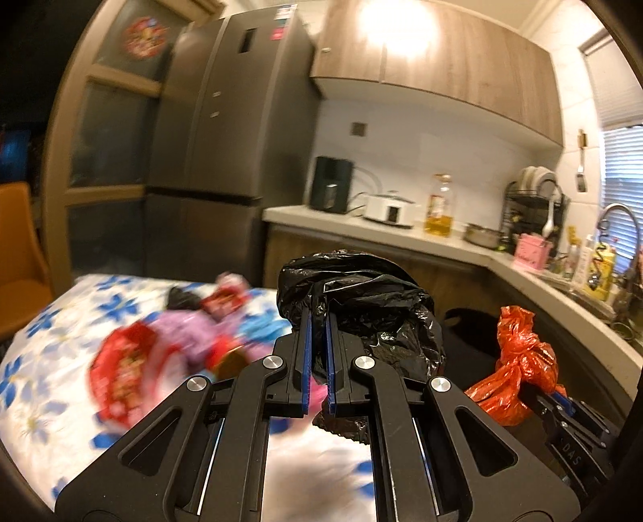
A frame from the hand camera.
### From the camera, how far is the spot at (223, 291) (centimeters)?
approximately 41.7 cm

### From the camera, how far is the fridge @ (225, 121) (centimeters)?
approximately 84.8 cm

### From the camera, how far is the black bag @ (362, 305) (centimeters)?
approximately 12.0 cm

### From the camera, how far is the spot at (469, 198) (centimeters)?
approximately 130.5 cm

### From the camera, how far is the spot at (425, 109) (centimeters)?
approximately 116.7 cm

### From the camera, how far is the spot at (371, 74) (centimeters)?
approximately 97.1 cm

